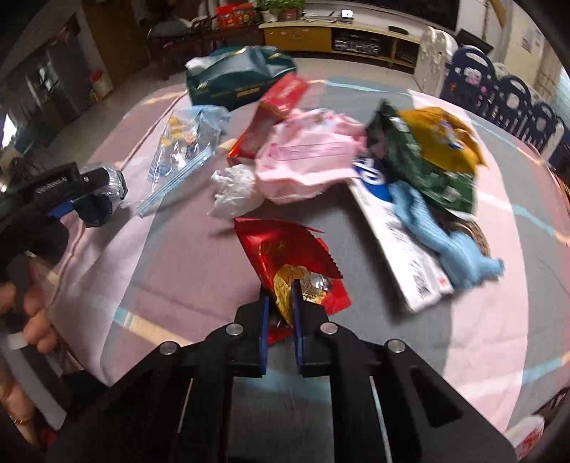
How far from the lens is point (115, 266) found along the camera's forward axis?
0.553 ft

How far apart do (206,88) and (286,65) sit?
11.7 centimetres

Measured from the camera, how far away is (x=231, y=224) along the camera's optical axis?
184 millimetres

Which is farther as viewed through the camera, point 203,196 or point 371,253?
point 203,196

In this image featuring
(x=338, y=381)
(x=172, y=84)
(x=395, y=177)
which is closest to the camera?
(x=338, y=381)

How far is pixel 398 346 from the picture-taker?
61 mm

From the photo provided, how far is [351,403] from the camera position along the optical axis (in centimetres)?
4.1

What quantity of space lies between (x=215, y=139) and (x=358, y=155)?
14.9 centimetres

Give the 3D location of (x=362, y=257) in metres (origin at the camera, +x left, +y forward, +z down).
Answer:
(-0.061, 0.160, 0.020)

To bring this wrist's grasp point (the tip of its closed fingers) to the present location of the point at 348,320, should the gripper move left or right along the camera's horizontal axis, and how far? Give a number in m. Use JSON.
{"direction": "right", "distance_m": 0.045}

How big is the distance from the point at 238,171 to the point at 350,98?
232mm

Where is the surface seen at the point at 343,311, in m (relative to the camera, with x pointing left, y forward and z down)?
(-0.043, 0.142, 0.056)

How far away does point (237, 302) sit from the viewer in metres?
0.15

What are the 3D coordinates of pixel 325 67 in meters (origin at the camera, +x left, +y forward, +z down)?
(-0.364, 1.448, -1.379)

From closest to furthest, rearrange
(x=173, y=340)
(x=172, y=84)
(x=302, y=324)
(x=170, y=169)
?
1. (x=302, y=324)
2. (x=173, y=340)
3. (x=170, y=169)
4. (x=172, y=84)

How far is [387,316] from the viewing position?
13.5cm

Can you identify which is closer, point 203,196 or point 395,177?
point 395,177

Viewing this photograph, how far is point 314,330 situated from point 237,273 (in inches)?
3.86

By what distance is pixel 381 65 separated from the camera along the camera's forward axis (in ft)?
4.91

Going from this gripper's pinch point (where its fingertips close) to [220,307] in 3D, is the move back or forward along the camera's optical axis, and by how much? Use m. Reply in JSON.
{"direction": "forward", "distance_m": 0.021}

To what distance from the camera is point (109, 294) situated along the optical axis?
0.512 ft

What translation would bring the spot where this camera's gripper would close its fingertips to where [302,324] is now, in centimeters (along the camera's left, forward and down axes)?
(-0.7, -5.1, -0.1)

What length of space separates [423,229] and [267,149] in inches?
4.80

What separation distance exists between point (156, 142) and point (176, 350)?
311 millimetres

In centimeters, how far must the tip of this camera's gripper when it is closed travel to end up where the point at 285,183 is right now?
7.0

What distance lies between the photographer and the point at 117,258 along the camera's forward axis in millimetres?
171

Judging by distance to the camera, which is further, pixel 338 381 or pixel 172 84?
pixel 172 84
